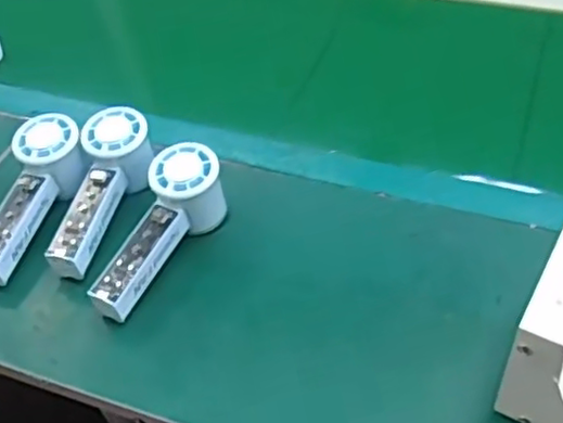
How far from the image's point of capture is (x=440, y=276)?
565 mm

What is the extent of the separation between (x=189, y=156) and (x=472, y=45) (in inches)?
17.31

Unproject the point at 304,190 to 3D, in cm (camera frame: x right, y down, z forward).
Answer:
(2.0, -1.9, 63.8)

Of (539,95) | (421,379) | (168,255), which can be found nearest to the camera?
(421,379)

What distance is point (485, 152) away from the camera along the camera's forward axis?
70.5 centimetres

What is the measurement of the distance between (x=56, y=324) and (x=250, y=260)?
16.3cm

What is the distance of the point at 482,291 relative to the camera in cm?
55.0

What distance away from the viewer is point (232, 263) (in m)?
0.599

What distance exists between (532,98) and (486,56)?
0.397 ft

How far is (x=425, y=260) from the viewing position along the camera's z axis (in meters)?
0.576

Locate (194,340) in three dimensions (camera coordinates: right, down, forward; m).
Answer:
(-0.068, 0.101, 0.559)

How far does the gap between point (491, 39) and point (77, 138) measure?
506 millimetres

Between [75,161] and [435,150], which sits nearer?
[75,161]

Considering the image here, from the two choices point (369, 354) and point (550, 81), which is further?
point (550, 81)

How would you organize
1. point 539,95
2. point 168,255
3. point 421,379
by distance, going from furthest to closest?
point 539,95, point 168,255, point 421,379

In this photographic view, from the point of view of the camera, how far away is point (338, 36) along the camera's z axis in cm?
105.1

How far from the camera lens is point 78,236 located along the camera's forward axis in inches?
22.75

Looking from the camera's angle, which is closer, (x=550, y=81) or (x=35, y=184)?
(x=35, y=184)

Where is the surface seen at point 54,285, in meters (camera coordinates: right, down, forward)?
(-0.187, 0.061, 0.586)

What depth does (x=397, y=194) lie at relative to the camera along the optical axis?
627 mm

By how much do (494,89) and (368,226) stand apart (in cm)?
27.1

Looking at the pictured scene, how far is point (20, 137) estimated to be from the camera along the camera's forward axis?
2.037 feet

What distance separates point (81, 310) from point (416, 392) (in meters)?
0.265
